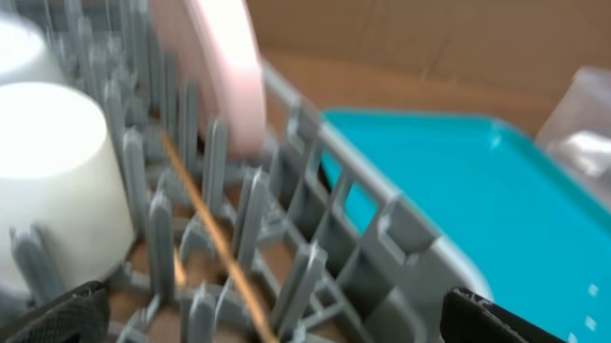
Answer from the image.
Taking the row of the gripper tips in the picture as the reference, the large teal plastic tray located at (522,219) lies above it.
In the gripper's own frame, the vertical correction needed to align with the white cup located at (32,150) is 2.4 centimeters up.
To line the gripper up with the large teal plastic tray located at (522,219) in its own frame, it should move 24.1 centimeters right and 11.3 centimeters down.
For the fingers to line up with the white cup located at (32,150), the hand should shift 9.2 centimeters left.
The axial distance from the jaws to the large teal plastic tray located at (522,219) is 21.6 centimeters.
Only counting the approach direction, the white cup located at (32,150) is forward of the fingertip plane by 5.1 centimeters.
